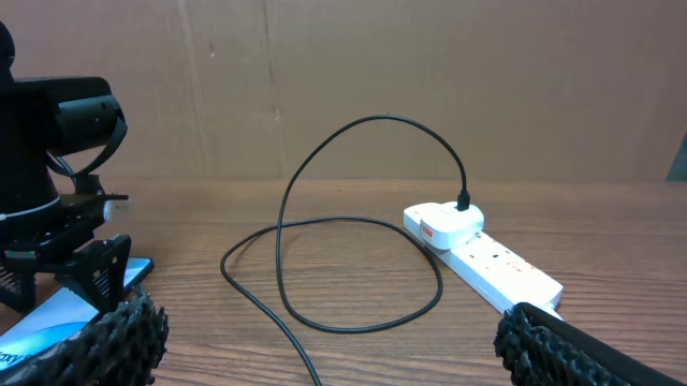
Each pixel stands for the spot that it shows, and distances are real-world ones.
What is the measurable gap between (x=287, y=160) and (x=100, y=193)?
0.32 metres

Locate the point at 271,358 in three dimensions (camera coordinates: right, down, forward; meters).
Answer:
(-0.060, 0.144, 0.298)

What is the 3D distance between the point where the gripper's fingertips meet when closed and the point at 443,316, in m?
0.27

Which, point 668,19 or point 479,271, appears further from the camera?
point 668,19

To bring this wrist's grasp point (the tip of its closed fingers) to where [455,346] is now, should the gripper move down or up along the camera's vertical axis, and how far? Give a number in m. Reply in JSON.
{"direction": "down", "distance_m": 0.100}

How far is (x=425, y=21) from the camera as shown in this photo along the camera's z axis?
52.0cm

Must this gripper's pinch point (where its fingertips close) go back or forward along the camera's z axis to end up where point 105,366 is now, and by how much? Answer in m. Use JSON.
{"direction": "back", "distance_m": 0.024}

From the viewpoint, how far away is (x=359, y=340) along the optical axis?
31.2 cm

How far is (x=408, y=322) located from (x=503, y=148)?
389 millimetres

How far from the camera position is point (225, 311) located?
35.0 centimetres

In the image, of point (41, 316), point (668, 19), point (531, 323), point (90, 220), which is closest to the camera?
point (531, 323)

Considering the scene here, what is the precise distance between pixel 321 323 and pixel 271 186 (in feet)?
1.11

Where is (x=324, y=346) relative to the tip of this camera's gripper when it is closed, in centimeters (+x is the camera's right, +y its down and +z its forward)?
(-1.4, 10.2, 21.1)

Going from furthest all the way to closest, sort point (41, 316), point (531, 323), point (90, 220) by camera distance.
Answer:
point (41, 316)
point (90, 220)
point (531, 323)

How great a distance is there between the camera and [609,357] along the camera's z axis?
6.4 cm

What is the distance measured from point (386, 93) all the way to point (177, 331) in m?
0.45

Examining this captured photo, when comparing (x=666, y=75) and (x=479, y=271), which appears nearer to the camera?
(x=479, y=271)

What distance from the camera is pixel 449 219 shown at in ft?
1.27

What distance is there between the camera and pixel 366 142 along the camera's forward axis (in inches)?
23.96

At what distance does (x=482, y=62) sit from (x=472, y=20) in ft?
0.21

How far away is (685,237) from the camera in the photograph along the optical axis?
0.43 meters

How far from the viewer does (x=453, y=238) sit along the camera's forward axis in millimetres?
379

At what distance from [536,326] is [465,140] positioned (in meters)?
0.55

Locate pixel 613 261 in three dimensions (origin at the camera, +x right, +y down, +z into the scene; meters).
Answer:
(0.313, 0.080, 0.396)

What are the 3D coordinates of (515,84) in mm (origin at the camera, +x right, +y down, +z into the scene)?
(275, -169, 543)

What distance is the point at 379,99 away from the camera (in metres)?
0.57
